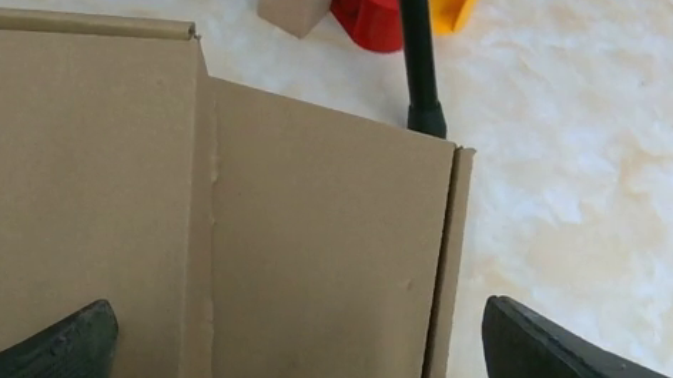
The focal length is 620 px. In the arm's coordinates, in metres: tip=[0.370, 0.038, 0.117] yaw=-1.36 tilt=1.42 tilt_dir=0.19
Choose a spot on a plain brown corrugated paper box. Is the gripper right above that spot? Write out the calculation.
Plain brown corrugated paper box: pixel (338, 189)
Where the gripper would land: (287, 353)
Offset right in the picture ≈ 0.014 m
Offset up in the picture ≈ 0.052 m
Picture right, in the arm's axes = (cos(yaw), sin(yaw)) = (cos(-1.36), sin(-1.36)) = (0.209, -0.978)
Picture up, in the arm's axes = (-sin(yaw), cos(yaw)) = (0.978, 0.209)
Move = offset right * picture right + offset up * picture up = 0.014 * (0.209, -0.978) + 0.052 * (0.978, 0.209) = (0.054, -0.003) m
Target = tip + move = (0.370, 0.038) + (0.054, -0.003) = (0.424, 0.035) m
Distance to move = sqrt(0.054^2 + (-0.003)^2) = 0.054 m
Lined up (within 0.02 m)? 0.054 >= 0.02, so no
